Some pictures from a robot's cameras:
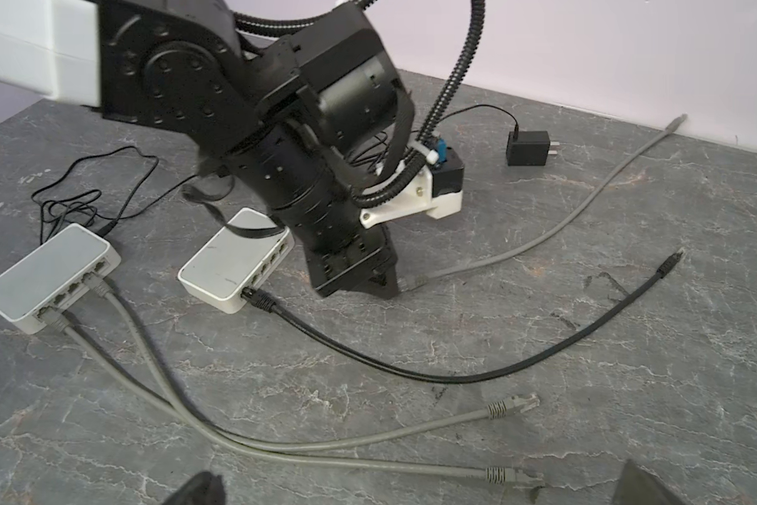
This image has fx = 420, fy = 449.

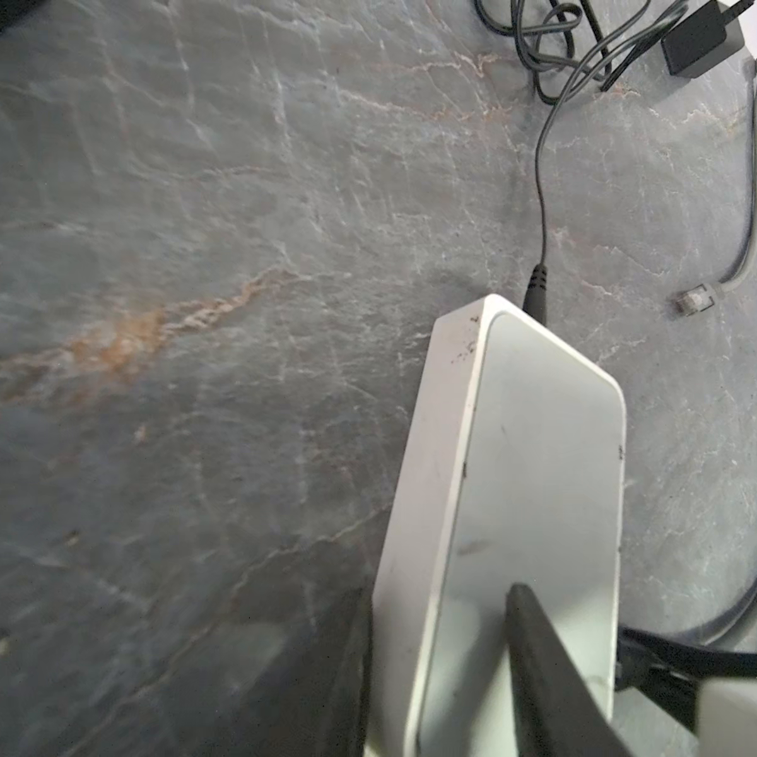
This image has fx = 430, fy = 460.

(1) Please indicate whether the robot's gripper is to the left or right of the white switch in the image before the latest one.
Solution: right
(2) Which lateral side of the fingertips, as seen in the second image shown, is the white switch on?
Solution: right
